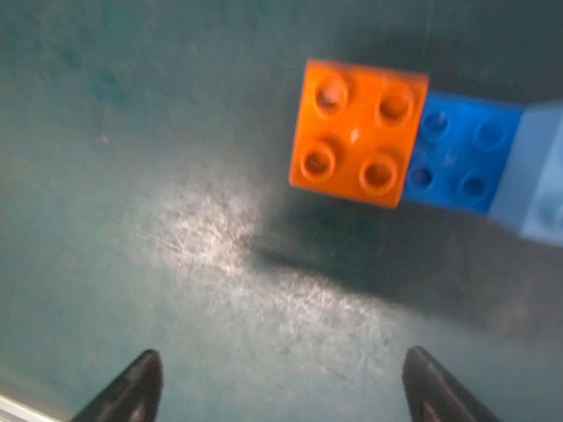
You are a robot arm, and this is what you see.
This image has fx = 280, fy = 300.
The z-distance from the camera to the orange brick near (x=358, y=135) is 7.8 centimetres.
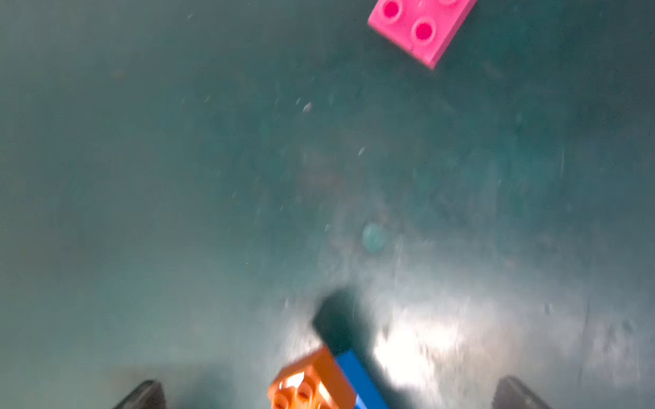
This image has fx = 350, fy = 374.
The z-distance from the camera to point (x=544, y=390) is 17.7 centimetres.
